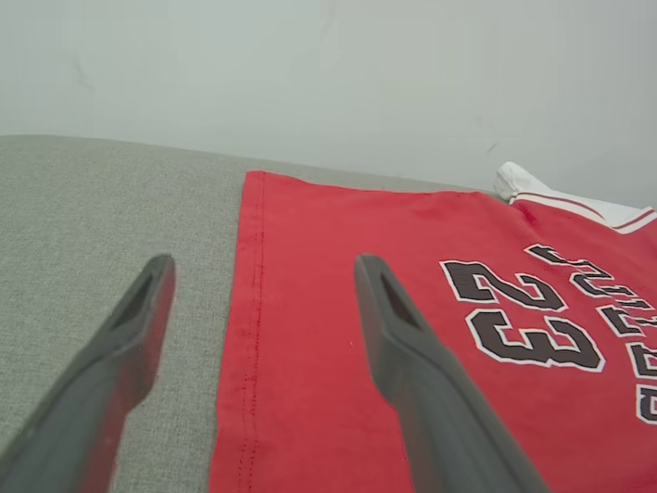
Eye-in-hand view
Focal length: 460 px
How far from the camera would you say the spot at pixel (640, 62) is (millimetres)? Estimated at 613 millimetres.
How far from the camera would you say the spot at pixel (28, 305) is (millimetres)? Estimated at 217 millimetres.
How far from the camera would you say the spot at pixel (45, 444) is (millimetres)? Estimated at 58 millimetres.
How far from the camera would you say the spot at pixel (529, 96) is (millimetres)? Estimated at 618 millimetres.
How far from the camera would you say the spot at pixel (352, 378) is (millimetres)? Estimated at 228 millimetres.
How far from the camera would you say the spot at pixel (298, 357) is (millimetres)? Estimated at 231 millimetres.
